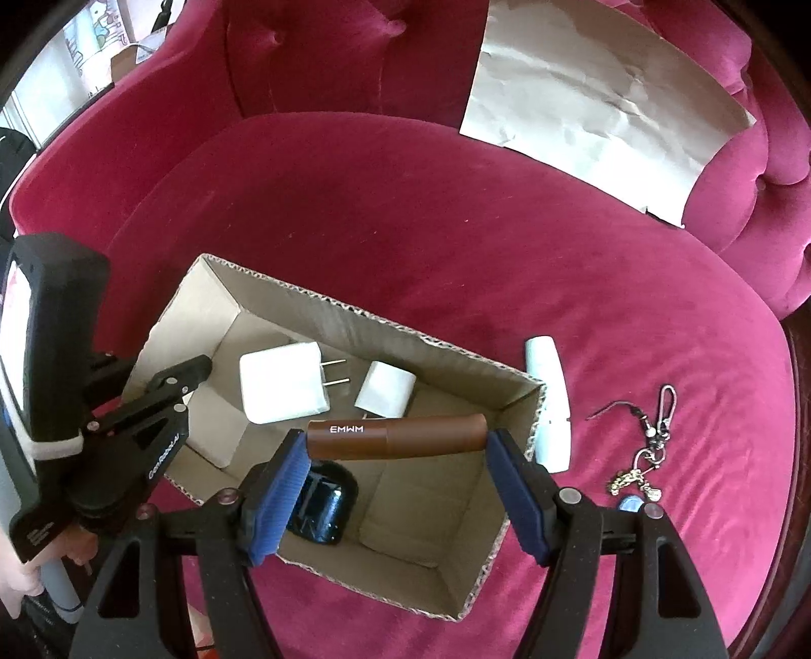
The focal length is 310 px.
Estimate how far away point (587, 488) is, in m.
0.172
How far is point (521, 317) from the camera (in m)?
0.215
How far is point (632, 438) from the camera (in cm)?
18.2
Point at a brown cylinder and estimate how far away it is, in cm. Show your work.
Location: (397, 437)
Edge pixels: (396, 418), (398, 459)
Size in the image = √((398 − 396)² + (459 − 418)²) = 41 px
True size ≈ 1.7 cm
Depth = focal length × true size / size in the image = 310 × 1.7 / 41 = 12.9 cm
